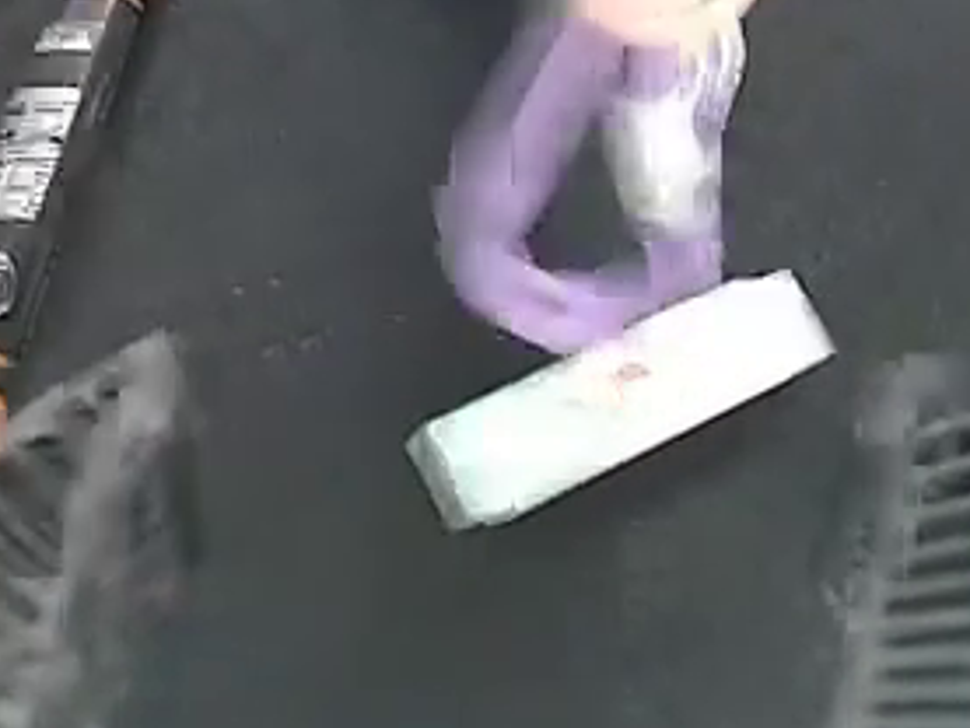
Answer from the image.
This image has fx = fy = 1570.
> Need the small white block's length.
I'd guess 6.8 cm.
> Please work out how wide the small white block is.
Looks like 1.7 cm.
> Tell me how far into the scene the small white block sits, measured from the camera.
Looks like 23.7 cm.
